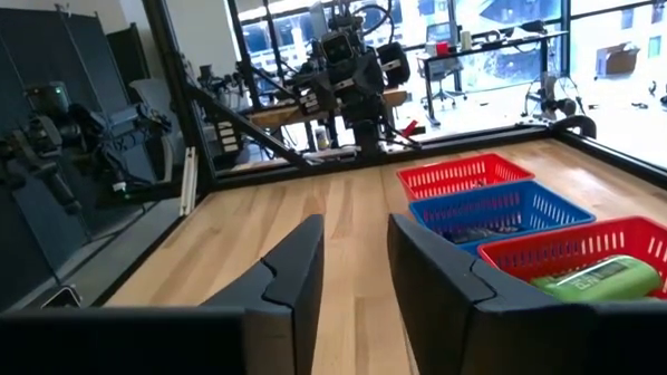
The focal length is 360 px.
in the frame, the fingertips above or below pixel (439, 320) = above
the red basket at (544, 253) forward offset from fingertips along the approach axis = 18.5 centimetres
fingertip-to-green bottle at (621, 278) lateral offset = right by 20.3 centimetres
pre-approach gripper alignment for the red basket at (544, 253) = right by 18.4 centimetres, down by 12.6 centimetres
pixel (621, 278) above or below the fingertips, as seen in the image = below
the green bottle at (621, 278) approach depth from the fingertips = 12.5 centimetres
